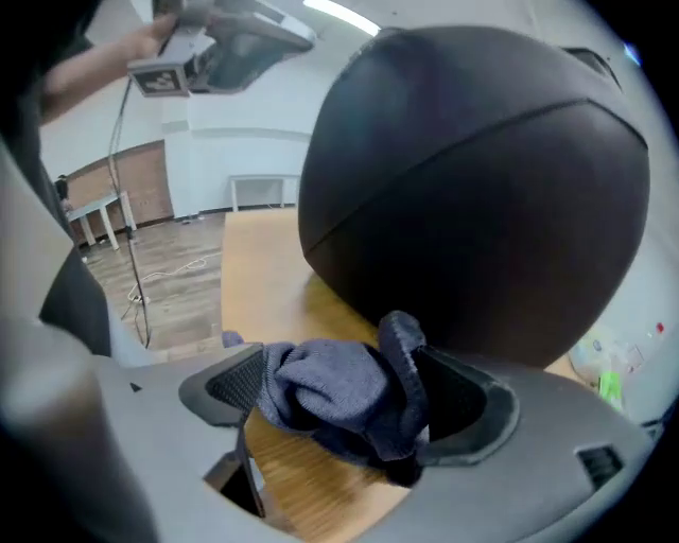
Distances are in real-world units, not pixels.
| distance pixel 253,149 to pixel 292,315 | 3273 mm |
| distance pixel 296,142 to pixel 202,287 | 2916 mm |
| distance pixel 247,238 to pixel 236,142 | 3051 mm |
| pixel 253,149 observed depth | 2216 mm |
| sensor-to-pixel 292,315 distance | 171 mm |
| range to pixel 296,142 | 2504 mm |
